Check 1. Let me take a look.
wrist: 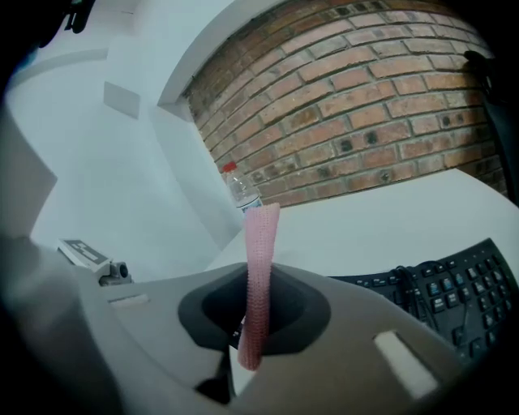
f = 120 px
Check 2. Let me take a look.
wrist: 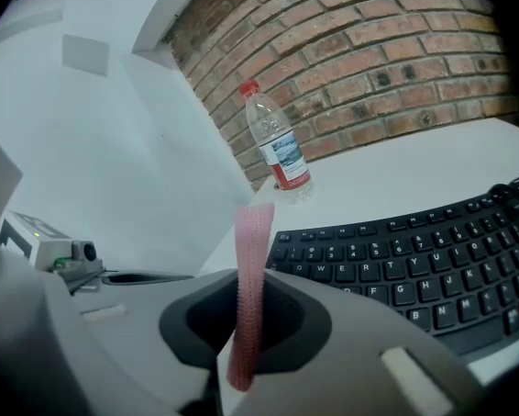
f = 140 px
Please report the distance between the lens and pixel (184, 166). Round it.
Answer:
36 centimetres
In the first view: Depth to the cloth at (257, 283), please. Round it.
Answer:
8 centimetres
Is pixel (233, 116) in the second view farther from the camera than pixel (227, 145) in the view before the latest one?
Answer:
no
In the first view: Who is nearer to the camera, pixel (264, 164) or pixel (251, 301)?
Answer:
pixel (251, 301)
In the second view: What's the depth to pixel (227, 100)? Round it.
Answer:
37 centimetres
